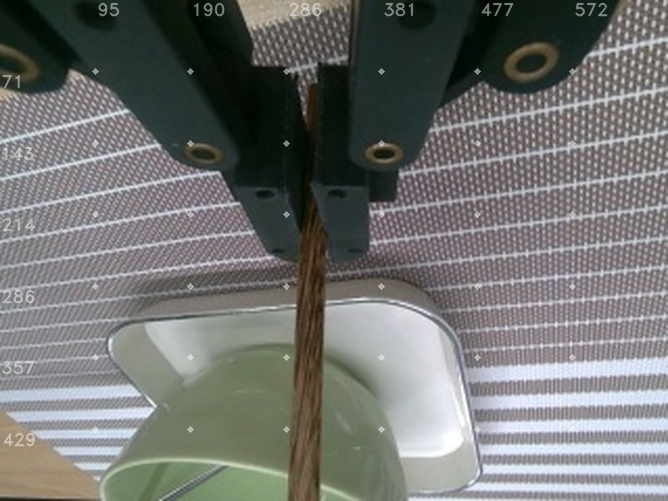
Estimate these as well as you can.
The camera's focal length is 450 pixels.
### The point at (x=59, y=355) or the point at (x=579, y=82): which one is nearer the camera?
the point at (x=579, y=82)

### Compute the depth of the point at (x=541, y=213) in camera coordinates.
approximately 14.2 cm

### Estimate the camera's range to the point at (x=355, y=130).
approximately 6.6 cm

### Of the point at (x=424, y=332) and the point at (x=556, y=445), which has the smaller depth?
the point at (x=424, y=332)

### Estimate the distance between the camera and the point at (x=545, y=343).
approximately 17.8 cm

